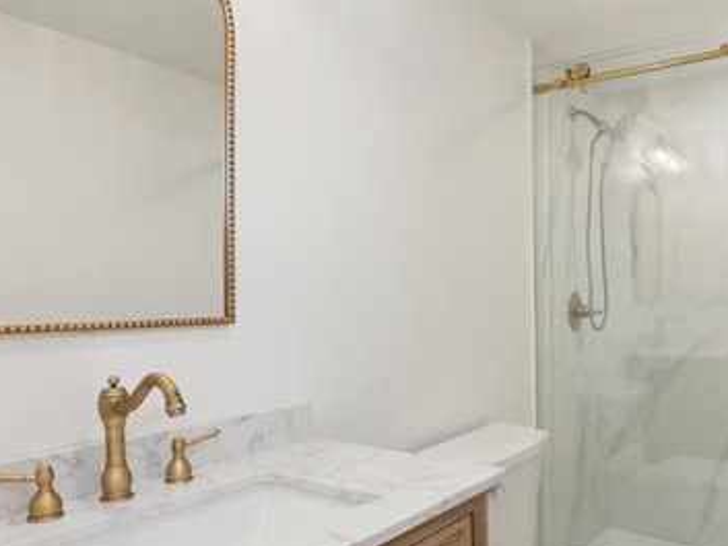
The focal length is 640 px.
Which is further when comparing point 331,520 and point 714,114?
point 714,114

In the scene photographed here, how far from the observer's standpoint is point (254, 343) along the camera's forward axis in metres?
1.38

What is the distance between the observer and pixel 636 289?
2179mm

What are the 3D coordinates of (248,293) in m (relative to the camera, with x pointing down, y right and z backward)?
(0.05, -0.24, -1.38)

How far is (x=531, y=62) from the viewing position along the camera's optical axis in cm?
247

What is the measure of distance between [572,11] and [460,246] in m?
0.97

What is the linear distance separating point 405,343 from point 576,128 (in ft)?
3.75

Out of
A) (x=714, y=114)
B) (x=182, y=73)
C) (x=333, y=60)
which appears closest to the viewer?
(x=182, y=73)

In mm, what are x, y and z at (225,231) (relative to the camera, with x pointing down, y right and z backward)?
(-81, -271, -1335)

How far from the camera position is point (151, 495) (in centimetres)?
105

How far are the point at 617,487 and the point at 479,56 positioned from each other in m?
1.61

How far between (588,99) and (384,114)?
0.97m

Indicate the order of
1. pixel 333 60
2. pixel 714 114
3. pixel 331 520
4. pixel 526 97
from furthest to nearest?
pixel 526 97, pixel 714 114, pixel 333 60, pixel 331 520

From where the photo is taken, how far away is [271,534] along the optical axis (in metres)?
1.08

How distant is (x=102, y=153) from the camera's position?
1189 mm

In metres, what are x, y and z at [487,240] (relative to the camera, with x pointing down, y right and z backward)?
(-0.11, 0.43, -2.17)

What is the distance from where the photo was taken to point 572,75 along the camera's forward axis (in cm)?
231

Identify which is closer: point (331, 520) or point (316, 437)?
point (331, 520)

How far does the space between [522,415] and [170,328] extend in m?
1.48

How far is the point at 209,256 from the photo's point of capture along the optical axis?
1.32 meters

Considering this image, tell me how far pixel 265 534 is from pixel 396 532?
311 millimetres

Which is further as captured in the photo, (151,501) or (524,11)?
(524,11)

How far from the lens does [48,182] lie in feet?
3.66
